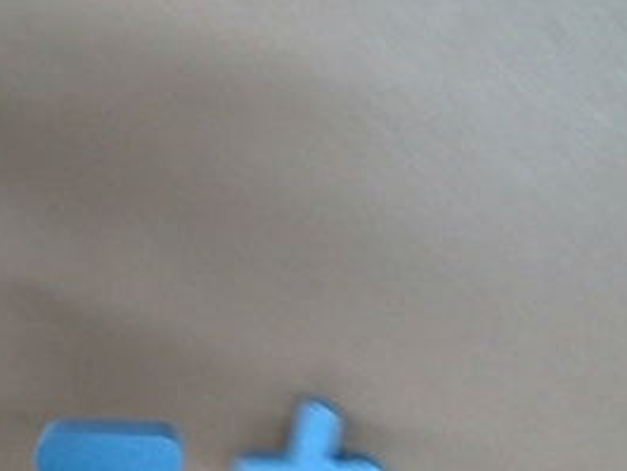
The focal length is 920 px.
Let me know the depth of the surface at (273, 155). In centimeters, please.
About 22.3 centimeters.
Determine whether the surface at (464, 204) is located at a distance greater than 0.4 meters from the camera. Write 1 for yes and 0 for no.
0
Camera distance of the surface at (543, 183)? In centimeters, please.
About 22.6 centimeters.
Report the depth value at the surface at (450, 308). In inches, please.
About 9.1 inches.
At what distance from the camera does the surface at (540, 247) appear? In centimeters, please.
About 22.9 centimeters.
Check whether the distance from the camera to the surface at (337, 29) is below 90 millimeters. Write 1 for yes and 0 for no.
0
